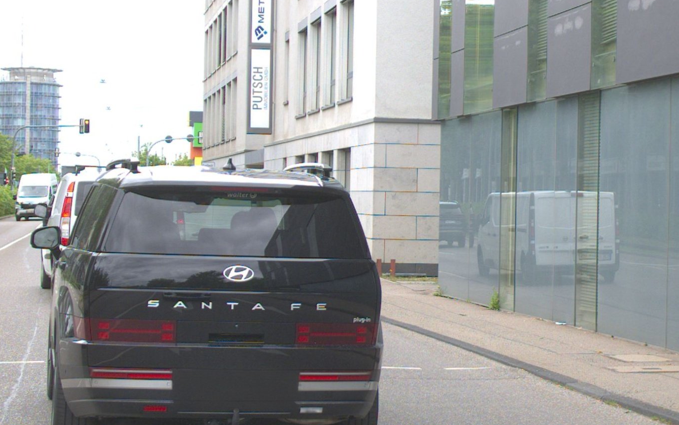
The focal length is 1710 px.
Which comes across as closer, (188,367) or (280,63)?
(188,367)

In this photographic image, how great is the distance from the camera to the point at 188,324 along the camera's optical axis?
8720mm

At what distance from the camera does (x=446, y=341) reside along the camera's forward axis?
66.1 ft

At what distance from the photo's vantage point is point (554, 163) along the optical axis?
23373mm

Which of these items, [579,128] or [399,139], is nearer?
[579,128]

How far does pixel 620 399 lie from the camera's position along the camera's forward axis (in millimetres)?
14010

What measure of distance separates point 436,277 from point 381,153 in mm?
3050

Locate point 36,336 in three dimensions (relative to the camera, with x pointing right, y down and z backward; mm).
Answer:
(-3348, 1365, -18938)

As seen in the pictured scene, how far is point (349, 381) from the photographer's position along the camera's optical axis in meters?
8.93

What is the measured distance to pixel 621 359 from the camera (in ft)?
58.1

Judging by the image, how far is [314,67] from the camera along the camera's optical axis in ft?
162

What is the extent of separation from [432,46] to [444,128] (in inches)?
68.5

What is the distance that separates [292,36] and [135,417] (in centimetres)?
4659

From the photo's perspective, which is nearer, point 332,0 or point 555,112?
point 555,112

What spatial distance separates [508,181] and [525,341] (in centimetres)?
660

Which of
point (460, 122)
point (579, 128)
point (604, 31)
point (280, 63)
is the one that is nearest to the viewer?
point (604, 31)

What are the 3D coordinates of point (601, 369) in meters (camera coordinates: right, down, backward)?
(2.53, 1.51, -16.51)

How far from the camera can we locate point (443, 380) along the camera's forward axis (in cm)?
1576

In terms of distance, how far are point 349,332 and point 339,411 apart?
41 centimetres

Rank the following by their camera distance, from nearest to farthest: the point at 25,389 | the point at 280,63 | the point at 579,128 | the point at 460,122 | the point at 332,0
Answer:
the point at 25,389 < the point at 579,128 < the point at 460,122 < the point at 332,0 < the point at 280,63

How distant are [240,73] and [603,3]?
5289 cm

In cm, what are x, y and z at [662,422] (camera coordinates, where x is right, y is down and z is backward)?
(236, 152, -1244)

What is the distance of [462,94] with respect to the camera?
1163 inches
